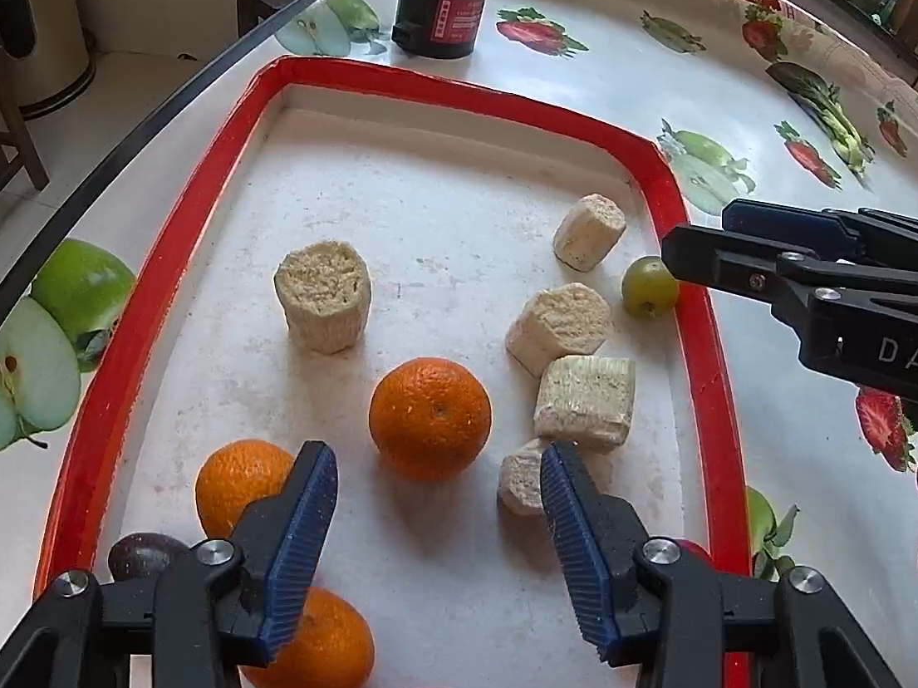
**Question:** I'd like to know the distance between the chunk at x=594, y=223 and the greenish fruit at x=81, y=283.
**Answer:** About 20.5 cm

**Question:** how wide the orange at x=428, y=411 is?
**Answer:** About 3.5 cm

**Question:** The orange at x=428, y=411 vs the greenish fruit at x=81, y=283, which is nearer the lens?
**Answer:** The orange

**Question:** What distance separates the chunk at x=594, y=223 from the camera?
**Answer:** About 20.2 cm

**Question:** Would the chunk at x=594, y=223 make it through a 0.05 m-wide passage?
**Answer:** Yes

